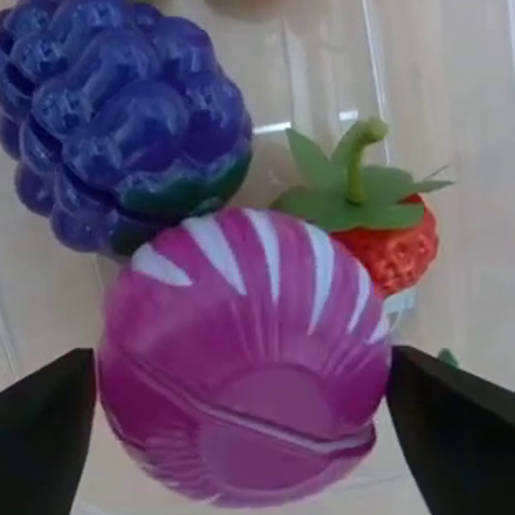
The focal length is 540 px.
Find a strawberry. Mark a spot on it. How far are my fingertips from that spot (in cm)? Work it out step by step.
Where the fingertips would meet: pixel (239, 368), depth ≈ 10.9 cm
Strawberry: pixel (360, 201), depth ≈ 11.7 cm
Ahead = object depth - fingertip depth = 11.7 - 10.9 = 0.8 cm
Right of the fingertips ≈ 2.7 cm
Down from the fingertips ≈ -3.5 cm
Total distance = √(ahead² + right² + down²) = √(0.8² + 2.7² + (-3.5)²) = 4.5 cm
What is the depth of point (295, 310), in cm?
8.4
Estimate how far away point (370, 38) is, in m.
0.13
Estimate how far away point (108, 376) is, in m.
0.09
